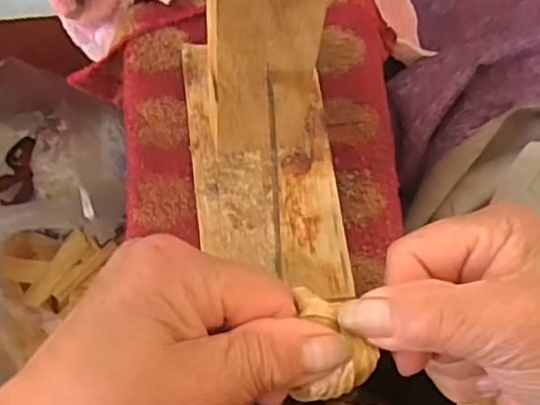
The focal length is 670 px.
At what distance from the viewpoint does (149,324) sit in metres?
0.20

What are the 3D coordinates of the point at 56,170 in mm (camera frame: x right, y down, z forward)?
(-241, -35, 764)

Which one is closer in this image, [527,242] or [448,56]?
[527,242]

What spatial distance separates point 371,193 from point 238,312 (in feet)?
0.54

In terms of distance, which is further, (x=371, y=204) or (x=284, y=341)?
(x=371, y=204)

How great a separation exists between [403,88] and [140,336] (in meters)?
0.33

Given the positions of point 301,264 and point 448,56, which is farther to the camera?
point 448,56

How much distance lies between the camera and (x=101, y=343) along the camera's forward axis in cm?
19.5

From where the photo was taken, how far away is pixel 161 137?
367mm

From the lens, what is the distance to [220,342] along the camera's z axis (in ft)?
0.68

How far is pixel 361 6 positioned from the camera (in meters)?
0.41

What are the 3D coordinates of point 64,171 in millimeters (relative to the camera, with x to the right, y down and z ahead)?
(-231, -34, 764)

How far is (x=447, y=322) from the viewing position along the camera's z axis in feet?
0.66

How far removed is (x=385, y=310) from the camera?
0.21 meters

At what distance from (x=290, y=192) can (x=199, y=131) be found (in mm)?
57

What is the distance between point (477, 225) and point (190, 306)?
101 millimetres

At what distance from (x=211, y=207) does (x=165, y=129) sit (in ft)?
0.21

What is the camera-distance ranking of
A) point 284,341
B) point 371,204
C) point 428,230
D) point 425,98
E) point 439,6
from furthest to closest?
point 439,6 → point 425,98 → point 371,204 → point 428,230 → point 284,341

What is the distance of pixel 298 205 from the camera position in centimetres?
33.6

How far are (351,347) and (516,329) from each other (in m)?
0.05

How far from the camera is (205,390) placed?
19.6 centimetres

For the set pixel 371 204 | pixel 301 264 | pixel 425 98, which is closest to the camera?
pixel 301 264

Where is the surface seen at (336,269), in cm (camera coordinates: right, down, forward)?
(3.2, 3.3, 32.5)
